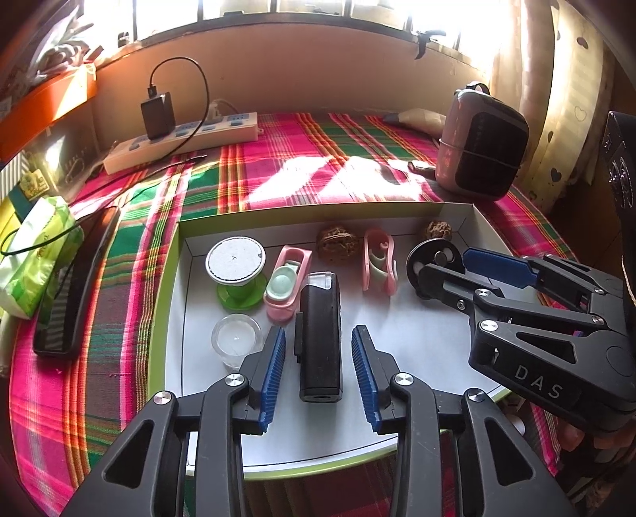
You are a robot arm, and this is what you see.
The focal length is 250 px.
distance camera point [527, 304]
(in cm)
~7.4 cm
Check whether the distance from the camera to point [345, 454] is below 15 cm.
yes
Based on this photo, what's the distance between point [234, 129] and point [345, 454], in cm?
~35.8 cm
